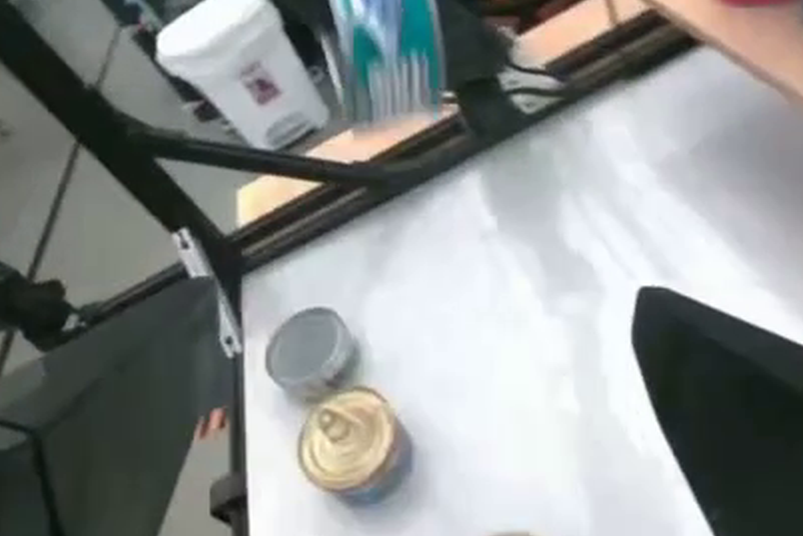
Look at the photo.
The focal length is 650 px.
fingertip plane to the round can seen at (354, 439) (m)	0.316
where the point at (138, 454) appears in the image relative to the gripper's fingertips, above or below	below
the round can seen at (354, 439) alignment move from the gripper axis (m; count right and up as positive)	-0.025, -0.305
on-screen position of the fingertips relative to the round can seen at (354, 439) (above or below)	above
